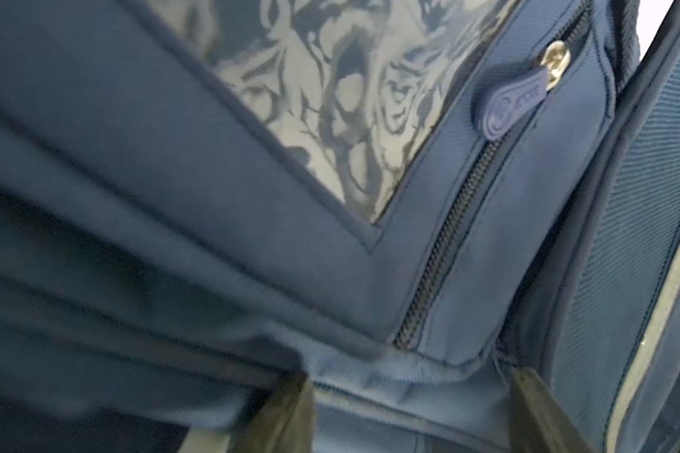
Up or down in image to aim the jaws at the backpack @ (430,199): up
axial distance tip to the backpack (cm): 3
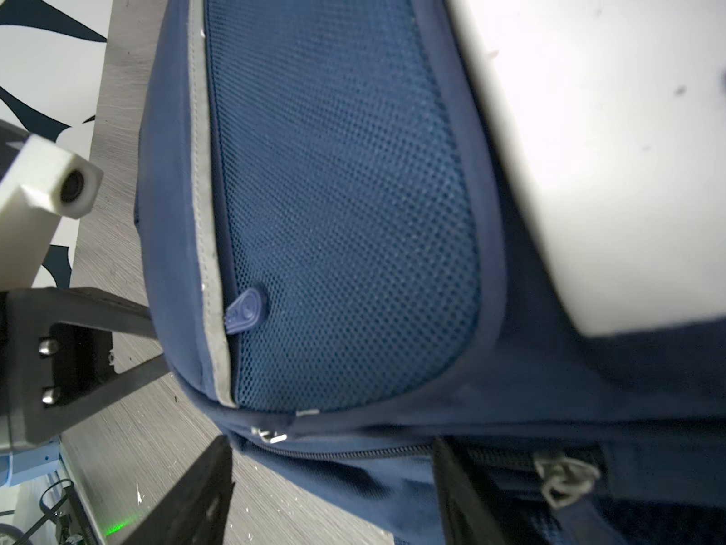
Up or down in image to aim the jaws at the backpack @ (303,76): up
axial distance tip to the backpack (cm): 4
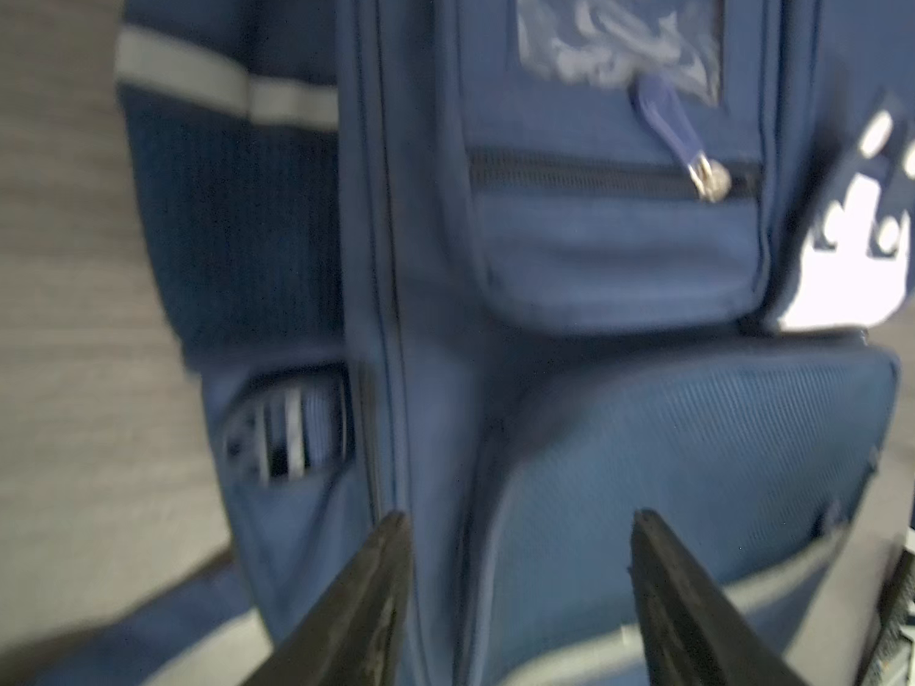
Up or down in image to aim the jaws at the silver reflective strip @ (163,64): up
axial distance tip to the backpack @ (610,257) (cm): 5
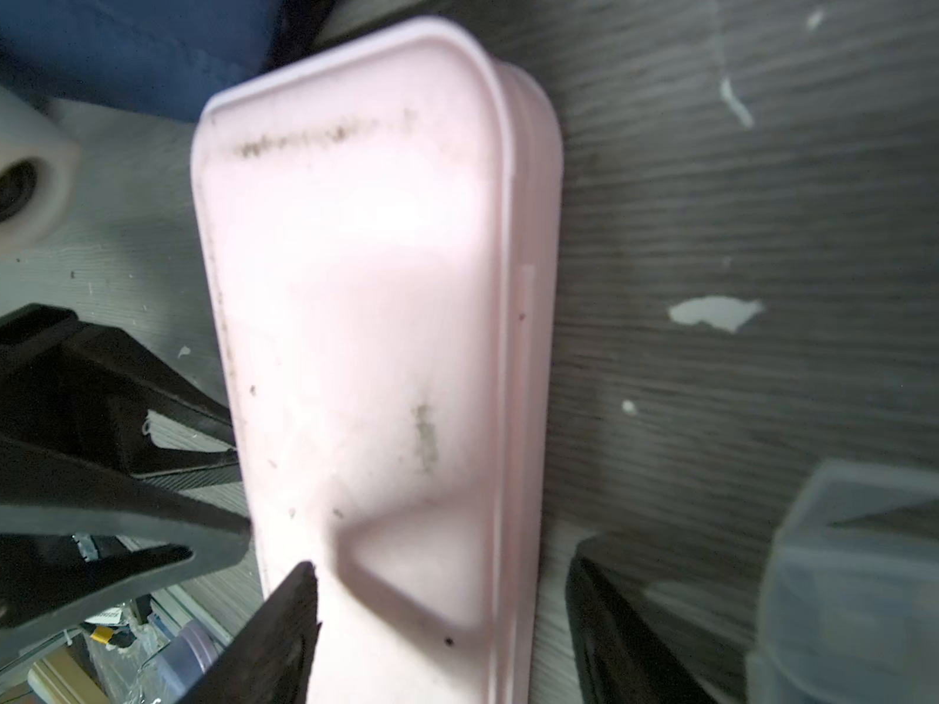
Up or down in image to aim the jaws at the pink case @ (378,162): up
